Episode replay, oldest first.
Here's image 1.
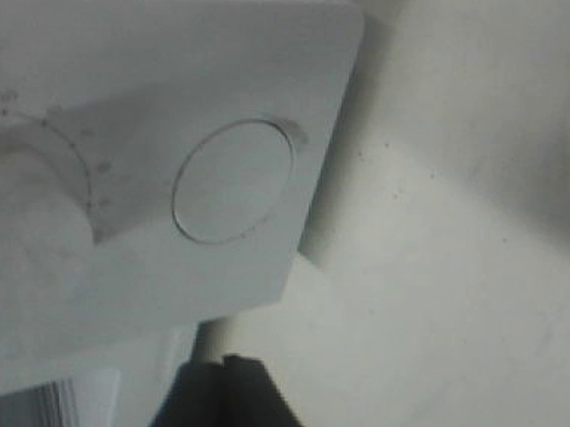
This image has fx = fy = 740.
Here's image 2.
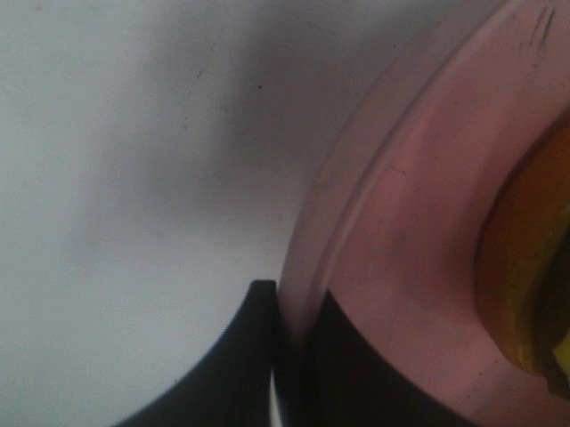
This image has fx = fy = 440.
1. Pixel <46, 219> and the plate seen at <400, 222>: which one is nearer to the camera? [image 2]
The plate seen at <400, 222>
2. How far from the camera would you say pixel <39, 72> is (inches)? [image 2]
6.4 inches
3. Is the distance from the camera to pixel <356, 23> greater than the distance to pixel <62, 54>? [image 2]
Yes
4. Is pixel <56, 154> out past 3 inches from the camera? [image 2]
Yes
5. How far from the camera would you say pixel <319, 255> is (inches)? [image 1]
9.0 inches
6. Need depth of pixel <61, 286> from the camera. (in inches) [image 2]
7.5 inches
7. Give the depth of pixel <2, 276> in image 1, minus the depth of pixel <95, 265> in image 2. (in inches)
-2.2 inches
